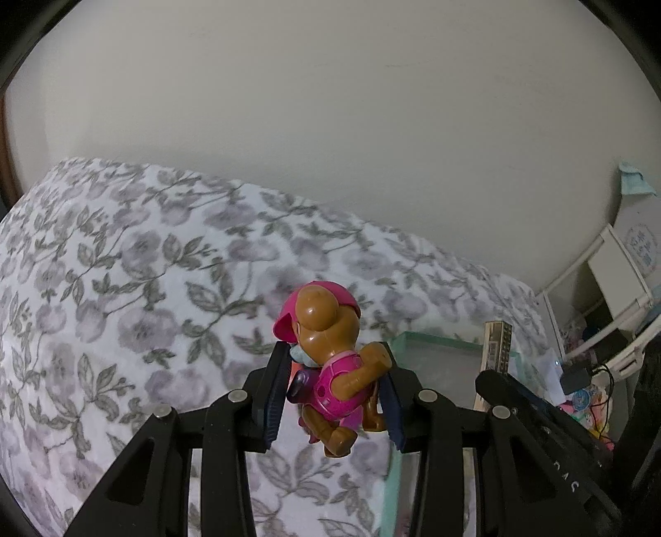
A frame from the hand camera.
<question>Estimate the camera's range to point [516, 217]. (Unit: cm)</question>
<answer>39.1 cm</answer>
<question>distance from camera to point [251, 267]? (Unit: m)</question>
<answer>0.294 m</answer>
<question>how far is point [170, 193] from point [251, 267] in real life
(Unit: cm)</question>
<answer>21.5 cm</answer>
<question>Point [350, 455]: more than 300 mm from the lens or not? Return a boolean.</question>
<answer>false</answer>
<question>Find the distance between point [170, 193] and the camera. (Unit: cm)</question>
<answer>33.9 cm</answer>
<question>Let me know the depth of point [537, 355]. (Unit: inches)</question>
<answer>14.4 in</answer>
